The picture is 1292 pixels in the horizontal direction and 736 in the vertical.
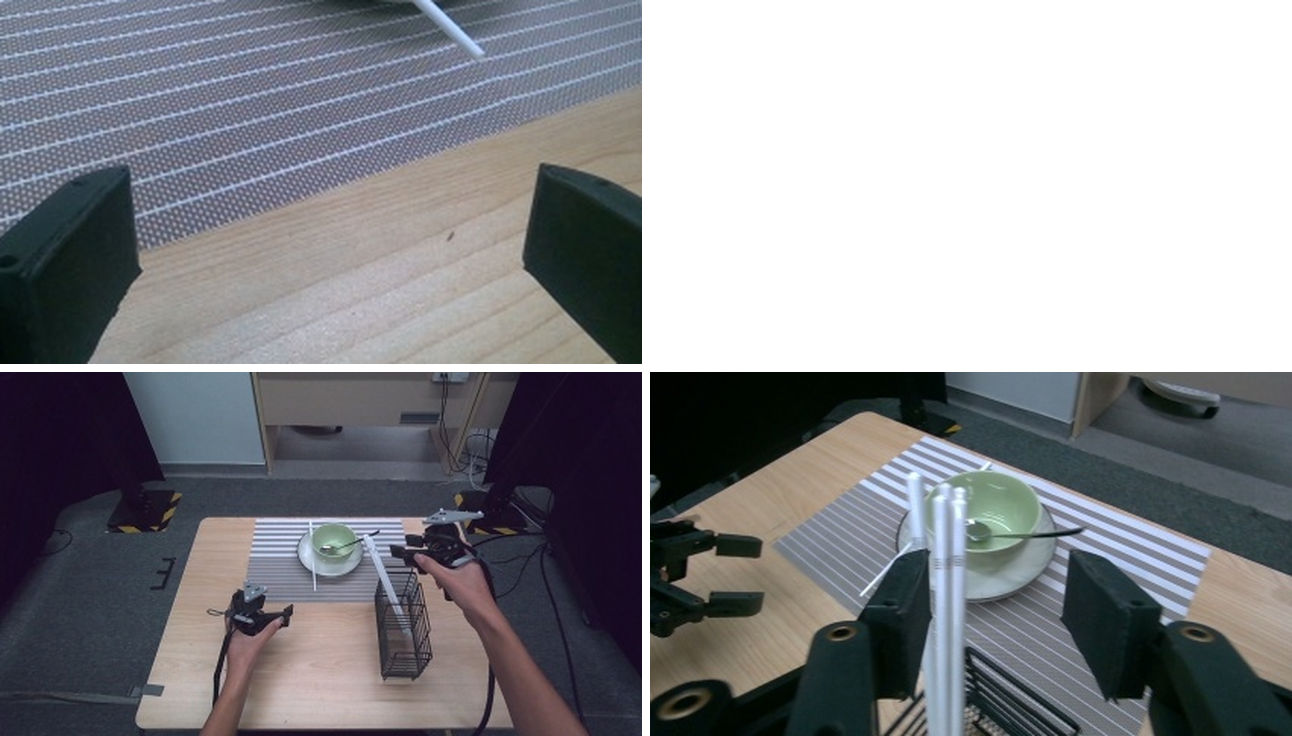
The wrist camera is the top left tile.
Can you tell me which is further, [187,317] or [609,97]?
[609,97]

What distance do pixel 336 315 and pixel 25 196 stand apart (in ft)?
0.352

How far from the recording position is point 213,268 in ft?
0.470

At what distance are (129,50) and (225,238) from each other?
0.097m

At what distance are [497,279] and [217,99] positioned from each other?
0.120 metres

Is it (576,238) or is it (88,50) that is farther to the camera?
(88,50)

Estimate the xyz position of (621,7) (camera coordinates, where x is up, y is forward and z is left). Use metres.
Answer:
(0.100, 0.275, -0.172)

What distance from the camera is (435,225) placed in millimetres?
168

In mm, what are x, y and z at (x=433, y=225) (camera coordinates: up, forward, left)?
(-15, 167, -39)

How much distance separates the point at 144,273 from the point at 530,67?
0.643 ft

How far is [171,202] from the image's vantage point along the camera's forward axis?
0.152 meters

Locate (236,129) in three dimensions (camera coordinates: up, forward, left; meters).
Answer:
(0.020, 0.174, 0.032)

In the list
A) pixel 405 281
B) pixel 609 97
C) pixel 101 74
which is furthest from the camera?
pixel 609 97

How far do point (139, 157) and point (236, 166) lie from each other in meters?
0.034

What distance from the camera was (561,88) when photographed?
8.79 inches

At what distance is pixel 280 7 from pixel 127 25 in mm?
73

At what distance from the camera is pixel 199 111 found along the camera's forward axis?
175mm

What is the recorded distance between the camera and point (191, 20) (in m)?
0.204

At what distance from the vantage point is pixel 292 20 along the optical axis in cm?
21.7

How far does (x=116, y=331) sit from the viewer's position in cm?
12.8

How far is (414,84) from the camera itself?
20.6 centimetres

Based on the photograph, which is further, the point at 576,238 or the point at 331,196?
the point at 331,196

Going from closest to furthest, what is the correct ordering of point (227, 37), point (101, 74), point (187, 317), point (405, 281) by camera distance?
point (187, 317), point (405, 281), point (101, 74), point (227, 37)
